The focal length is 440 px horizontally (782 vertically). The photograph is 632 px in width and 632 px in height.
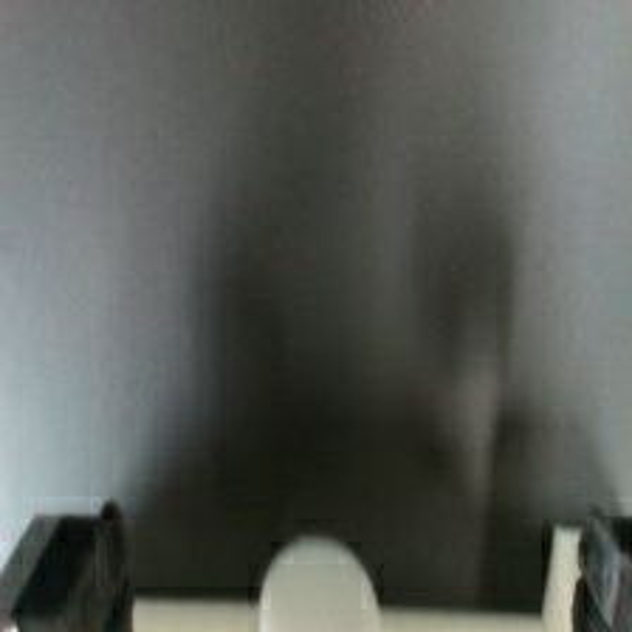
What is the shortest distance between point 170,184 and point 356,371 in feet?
0.15

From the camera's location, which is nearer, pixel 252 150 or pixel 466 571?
pixel 252 150

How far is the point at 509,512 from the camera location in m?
0.11

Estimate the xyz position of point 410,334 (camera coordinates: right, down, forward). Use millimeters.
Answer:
(20, 3, 99)

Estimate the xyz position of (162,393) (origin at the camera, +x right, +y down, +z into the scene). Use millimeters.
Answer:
(-35, 10, 98)

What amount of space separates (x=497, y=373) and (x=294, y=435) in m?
0.05

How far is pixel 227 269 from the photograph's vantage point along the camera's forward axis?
93mm

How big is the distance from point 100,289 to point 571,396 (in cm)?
10.6

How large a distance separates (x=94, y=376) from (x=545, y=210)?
0.323 feet

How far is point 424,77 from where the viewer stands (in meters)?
0.09

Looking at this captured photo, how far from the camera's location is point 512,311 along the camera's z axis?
0.325 ft

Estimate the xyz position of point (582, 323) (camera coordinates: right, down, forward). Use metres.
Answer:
(0.059, 0.002, 0.101)

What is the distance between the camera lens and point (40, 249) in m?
0.09

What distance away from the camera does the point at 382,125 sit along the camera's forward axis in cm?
9.0

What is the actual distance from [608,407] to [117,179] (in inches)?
4.44

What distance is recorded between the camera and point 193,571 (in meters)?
0.11

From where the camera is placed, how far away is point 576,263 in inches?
3.86

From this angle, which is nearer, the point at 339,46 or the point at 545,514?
the point at 339,46

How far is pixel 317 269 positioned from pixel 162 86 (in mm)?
36

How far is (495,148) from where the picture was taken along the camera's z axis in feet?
0.30
